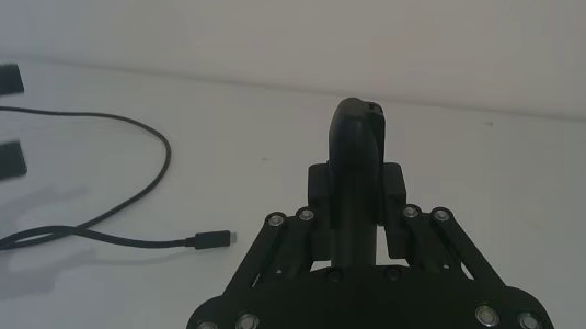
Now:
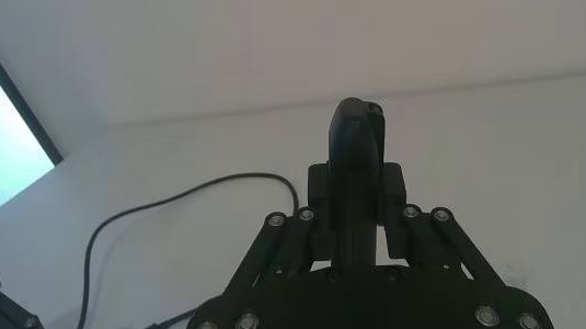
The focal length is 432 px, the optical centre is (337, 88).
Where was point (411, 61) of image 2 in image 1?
[323, 62]
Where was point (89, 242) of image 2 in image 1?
out of view
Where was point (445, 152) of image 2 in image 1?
hidden
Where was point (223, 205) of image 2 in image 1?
[103, 156]
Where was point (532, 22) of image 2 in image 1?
[437, 53]
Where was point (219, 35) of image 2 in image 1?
out of view
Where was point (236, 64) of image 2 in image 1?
[148, 20]
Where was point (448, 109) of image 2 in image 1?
hidden
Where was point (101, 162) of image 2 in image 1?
out of view
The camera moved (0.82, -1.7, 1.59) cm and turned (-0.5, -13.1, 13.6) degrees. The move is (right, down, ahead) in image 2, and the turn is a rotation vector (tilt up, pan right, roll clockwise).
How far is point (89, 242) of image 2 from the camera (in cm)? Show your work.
In image 1: out of view, so can't triangulate
Depth ≈ 43.4 cm
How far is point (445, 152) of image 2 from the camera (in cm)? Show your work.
In image 1: hidden, so can't triangulate
Depth ≈ 43.1 cm
